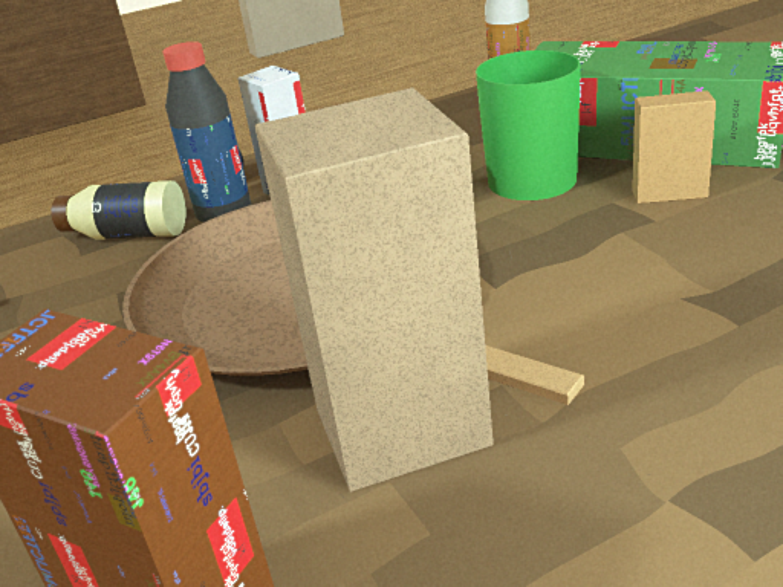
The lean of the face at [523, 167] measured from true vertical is 2°.
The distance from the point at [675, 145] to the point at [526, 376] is 25 cm.
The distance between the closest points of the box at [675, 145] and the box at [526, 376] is 21 cm.
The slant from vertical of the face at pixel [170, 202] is 0°.
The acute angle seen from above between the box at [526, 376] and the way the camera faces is 50°.
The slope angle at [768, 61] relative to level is 0°.
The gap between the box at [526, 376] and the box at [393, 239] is 1 cm.
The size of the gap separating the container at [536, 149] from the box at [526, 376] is 20 cm.
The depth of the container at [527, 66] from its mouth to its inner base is 9 cm.
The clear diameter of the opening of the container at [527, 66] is 8 cm.
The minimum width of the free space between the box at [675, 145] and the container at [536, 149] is 4 cm.
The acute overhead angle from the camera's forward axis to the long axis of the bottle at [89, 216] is 78°.
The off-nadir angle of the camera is 58°.
